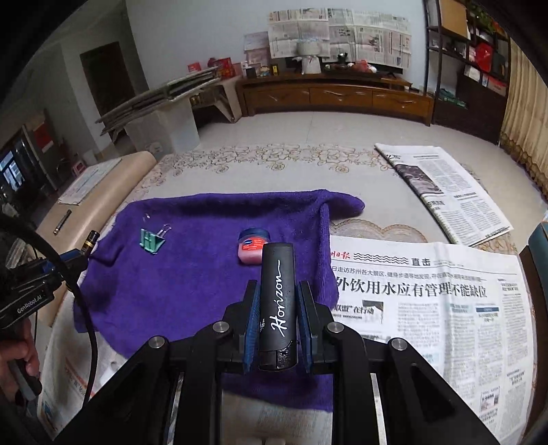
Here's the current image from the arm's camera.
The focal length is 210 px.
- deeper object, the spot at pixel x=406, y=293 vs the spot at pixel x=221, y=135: the spot at pixel x=221, y=135
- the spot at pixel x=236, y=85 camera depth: 62.9 inches
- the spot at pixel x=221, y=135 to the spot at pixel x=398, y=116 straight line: 63.0 inches
